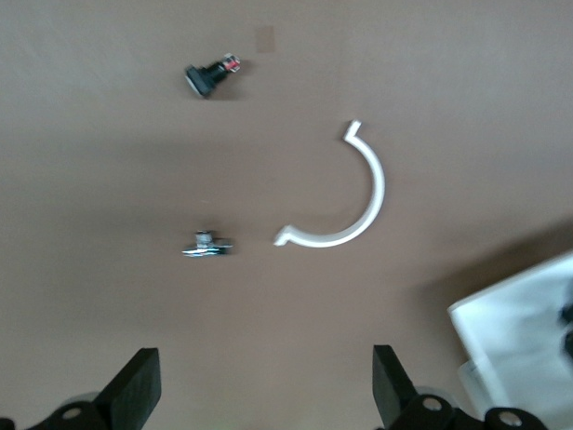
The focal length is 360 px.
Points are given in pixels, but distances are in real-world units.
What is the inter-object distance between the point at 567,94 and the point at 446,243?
235 millimetres

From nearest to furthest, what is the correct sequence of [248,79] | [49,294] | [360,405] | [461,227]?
[248,79] < [461,227] < [49,294] < [360,405]

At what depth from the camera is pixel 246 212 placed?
507 millimetres

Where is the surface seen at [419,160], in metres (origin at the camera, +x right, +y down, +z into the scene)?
(0.176, -0.072, 0.473)

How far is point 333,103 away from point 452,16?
16.9 centimetres

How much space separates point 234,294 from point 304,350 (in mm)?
146

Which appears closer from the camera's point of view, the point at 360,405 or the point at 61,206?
the point at 61,206

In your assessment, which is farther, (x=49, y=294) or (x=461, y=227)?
(x=49, y=294)

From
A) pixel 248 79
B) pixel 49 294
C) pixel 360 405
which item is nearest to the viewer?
pixel 248 79

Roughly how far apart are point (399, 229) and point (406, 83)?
0.193 metres

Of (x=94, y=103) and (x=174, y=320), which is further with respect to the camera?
(x=174, y=320)

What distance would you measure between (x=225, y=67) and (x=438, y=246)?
372 mm

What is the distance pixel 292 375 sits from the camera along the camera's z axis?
589 millimetres

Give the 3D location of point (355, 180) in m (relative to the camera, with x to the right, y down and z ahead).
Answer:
(0.093, -0.047, 0.485)

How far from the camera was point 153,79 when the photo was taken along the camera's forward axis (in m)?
0.459

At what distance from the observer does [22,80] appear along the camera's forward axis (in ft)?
1.529

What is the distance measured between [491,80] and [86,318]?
67.5 cm

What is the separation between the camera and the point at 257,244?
52.1cm

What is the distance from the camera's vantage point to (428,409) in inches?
3.95

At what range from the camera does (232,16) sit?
0.433m

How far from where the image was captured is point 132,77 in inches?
18.07

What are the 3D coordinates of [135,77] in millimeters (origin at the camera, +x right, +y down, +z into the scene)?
(-192, -174, 459)

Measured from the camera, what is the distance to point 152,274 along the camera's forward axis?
0.543 m
